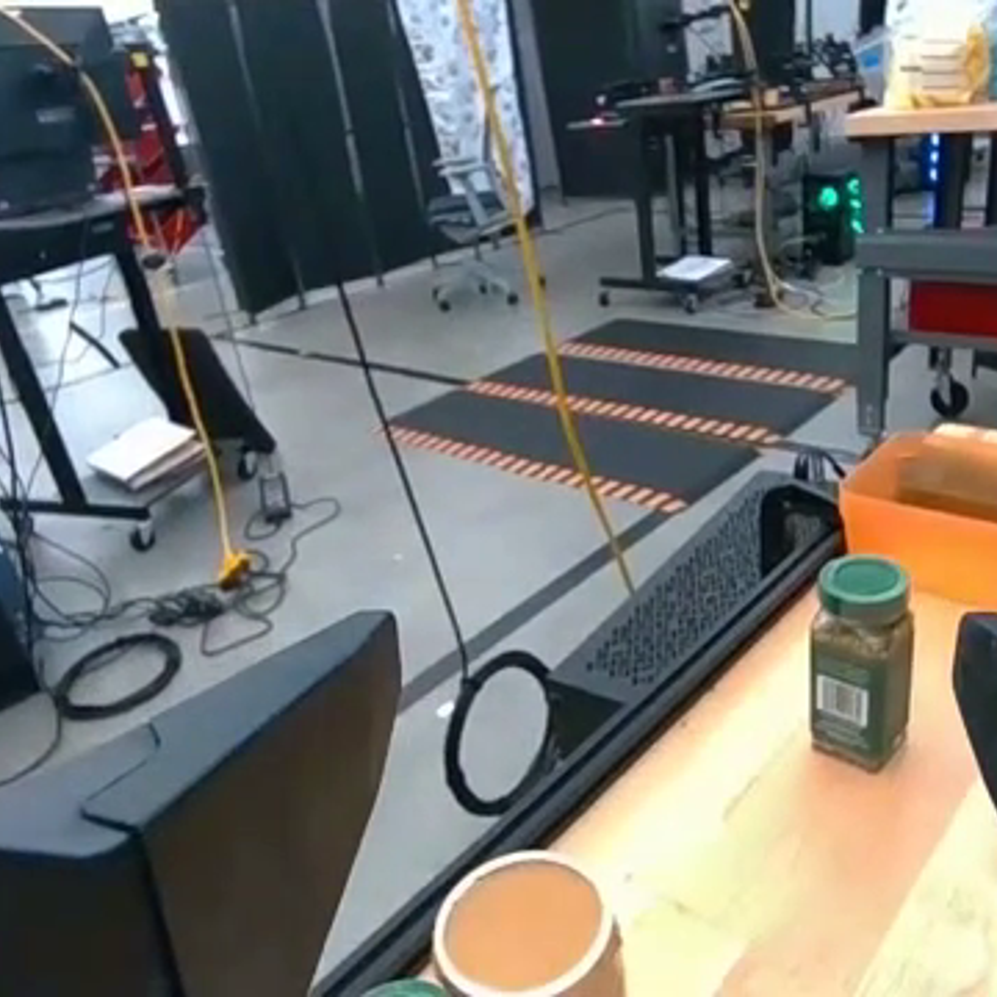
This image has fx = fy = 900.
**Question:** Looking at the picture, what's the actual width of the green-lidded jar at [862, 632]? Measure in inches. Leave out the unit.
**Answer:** 2.0

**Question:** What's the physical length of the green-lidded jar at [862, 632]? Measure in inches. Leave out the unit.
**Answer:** 4.4

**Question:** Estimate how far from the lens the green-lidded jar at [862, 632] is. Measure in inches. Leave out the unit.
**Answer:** 17.5

